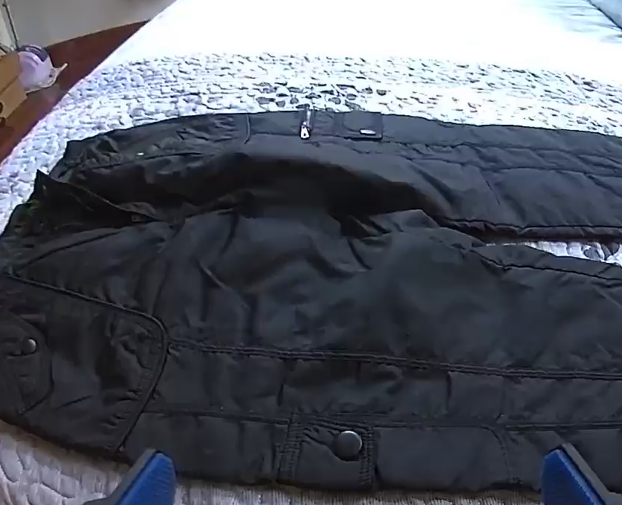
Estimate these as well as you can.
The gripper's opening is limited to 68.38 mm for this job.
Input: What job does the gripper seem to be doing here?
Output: Folding or handling clothing
Input: What is the distance between the camera and the snap button at <350, 442>?
Output: 0.266 m
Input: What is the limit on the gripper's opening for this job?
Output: The gripper's opening is limited to 68.38 mm.
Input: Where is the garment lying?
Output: On a bed with a quilted cover
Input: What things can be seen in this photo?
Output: Black pants, a quilted bed cover, two blue gripper tips, and part of a brown box and a pale purple item on the floor.
